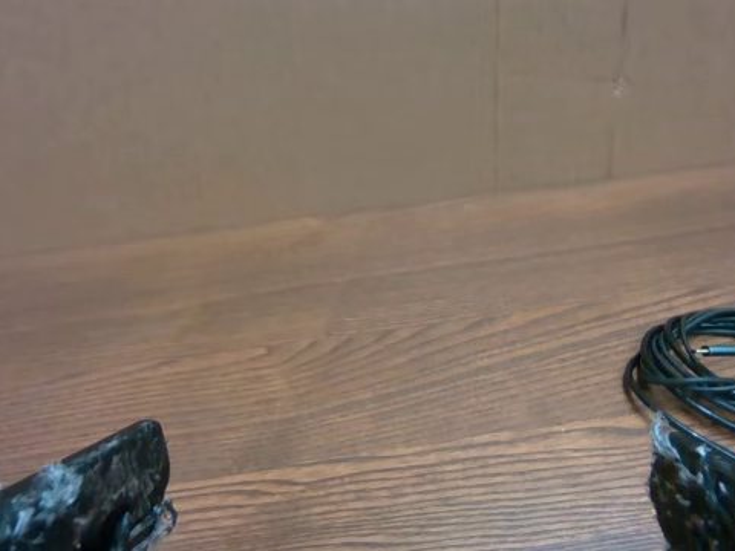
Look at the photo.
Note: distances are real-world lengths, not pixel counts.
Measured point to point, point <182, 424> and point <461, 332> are 21 centimetres apart.
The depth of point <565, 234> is 50 centimetres.
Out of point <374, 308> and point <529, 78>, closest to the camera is point <374, 308>.
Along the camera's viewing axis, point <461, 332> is 39 centimetres out.
